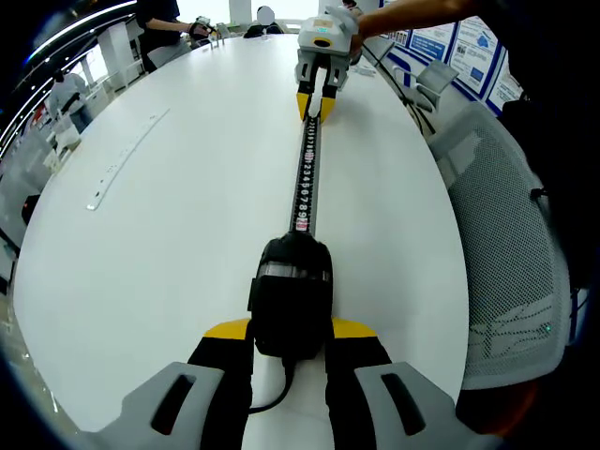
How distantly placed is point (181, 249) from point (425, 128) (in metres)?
2.470

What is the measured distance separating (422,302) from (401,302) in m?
0.030

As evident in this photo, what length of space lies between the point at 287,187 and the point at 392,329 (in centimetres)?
20.0

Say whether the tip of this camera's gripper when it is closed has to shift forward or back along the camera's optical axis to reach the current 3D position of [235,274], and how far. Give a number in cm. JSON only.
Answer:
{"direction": "forward", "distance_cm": 7.1}

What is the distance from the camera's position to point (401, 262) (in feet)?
0.654

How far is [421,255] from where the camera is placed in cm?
20.3

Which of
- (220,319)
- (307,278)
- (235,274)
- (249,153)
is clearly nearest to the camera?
(307,278)

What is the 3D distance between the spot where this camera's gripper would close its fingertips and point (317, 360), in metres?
0.072

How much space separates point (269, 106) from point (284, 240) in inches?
13.14

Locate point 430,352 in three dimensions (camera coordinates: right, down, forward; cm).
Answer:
(15.3, 14.0, 15.0)

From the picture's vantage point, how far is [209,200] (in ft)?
0.738

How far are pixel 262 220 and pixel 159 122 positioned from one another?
1.227 feet

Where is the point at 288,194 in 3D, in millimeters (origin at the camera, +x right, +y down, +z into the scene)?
(-8, -40, 232)

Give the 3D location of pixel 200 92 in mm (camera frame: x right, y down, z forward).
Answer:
(-252, -362, 389)

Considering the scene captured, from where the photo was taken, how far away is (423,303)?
177 millimetres

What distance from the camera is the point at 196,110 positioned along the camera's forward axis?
337 millimetres

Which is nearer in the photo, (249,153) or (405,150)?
(249,153)

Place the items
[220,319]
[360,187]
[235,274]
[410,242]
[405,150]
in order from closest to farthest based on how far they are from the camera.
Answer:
[220,319] → [235,274] → [410,242] → [360,187] → [405,150]

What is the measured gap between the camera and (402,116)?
355mm

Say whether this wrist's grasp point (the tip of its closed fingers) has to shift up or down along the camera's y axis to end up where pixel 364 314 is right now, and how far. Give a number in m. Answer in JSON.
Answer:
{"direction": "down", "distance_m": 0.026}

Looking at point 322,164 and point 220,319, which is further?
point 322,164

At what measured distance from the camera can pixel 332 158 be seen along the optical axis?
0.870ft

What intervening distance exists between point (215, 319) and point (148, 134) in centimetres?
39.9

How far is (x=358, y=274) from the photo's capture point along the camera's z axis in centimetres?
19.2

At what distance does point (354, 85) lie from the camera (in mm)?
422

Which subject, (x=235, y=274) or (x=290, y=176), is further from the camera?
(x=290, y=176)

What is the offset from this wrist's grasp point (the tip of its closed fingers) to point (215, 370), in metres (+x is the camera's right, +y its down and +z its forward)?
(-0.035, -0.003, -0.058)
